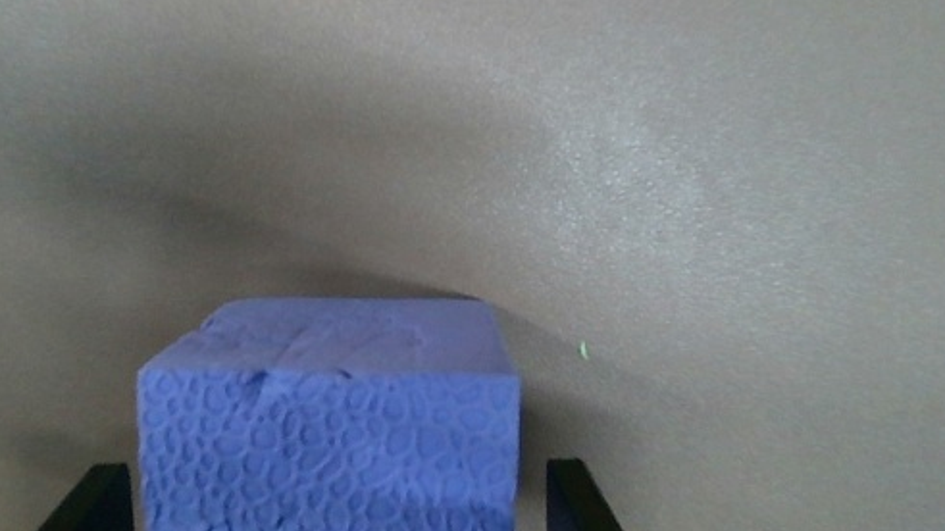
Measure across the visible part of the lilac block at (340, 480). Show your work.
True size: about 5.6 cm
Opposite edges: (143, 480), (514, 480)
Size in the image = 514 - 143 = 371 px
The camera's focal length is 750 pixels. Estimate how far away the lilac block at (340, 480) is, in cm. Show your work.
Distance from the camera = focal length * true size / size in the image = 750 * 5.6 / 371 = 11.3 cm
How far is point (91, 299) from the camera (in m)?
0.168
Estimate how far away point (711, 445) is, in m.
0.165
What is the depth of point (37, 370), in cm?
17.0
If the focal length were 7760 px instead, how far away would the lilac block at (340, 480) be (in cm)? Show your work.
Distance from the camera = focal length * true size / size in the image = 7760 * 5.6 / 371 = 117.1 cm
